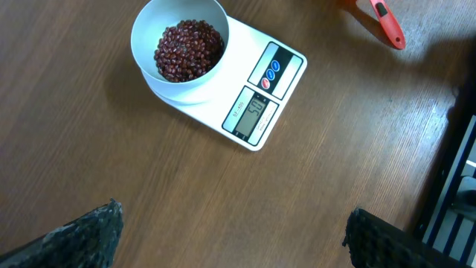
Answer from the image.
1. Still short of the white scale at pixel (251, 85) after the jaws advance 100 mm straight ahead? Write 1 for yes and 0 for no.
1
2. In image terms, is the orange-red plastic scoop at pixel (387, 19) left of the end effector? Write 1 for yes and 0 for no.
0
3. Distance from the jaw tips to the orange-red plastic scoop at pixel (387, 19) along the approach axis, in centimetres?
Around 30.6 cm to go.
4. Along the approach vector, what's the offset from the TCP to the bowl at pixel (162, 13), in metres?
It's 0.277 m.
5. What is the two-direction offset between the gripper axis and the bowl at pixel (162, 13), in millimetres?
It's 98 mm left and 76 mm up.
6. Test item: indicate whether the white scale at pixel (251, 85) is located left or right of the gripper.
Right, that's it.
